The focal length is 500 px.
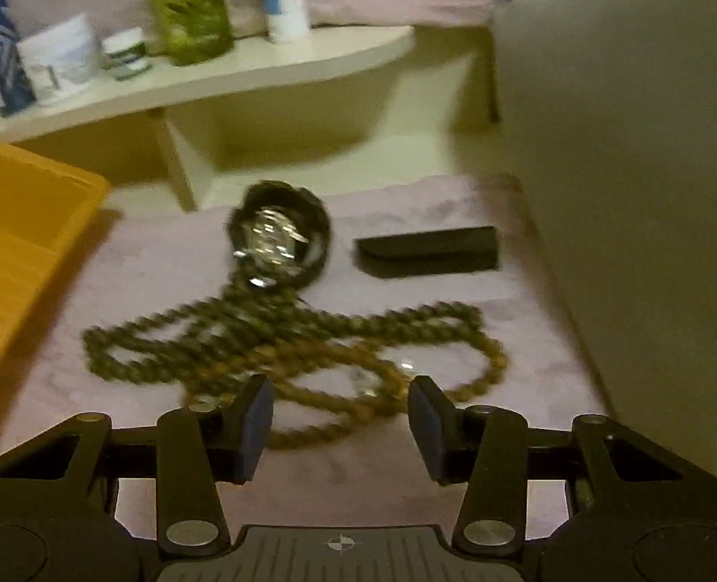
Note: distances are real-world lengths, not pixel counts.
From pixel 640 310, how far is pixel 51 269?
11.77 inches

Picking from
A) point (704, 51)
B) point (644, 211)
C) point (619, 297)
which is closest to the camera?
point (704, 51)

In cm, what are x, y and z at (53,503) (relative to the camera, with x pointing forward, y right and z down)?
(5.7, -4.2, 3.0)

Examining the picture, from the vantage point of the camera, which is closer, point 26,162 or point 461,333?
point 461,333

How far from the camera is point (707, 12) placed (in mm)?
122

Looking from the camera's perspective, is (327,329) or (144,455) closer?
(144,455)

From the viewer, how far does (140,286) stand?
294 millimetres

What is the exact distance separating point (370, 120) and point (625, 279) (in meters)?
0.27

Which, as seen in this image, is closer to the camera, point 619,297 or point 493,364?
point 619,297

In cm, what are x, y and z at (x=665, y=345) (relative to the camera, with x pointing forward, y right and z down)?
(15.7, 10.9, 2.0)

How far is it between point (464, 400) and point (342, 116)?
0.27 m

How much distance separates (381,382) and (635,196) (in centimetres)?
13.0

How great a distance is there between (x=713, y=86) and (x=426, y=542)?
0.523 feet

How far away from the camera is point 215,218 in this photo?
337 millimetres

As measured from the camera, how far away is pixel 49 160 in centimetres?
31.2

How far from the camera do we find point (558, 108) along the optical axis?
216mm

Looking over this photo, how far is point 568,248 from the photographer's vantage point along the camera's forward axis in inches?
8.85

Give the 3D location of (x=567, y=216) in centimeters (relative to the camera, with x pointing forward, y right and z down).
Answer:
(22.2, 9.8, -3.4)

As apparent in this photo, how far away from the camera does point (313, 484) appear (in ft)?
0.62

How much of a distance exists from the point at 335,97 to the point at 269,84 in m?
0.11

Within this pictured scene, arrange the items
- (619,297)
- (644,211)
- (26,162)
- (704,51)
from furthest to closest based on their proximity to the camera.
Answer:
(26,162) > (619,297) > (644,211) > (704,51)

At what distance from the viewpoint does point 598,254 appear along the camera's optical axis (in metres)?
0.20

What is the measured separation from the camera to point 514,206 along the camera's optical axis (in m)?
0.30
